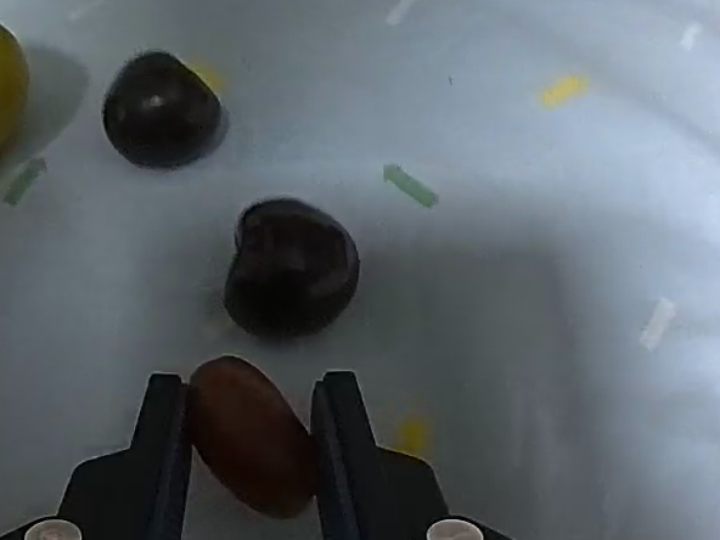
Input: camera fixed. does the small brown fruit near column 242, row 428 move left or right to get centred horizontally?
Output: Right
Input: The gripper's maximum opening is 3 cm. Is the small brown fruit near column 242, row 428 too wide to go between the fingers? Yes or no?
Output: No
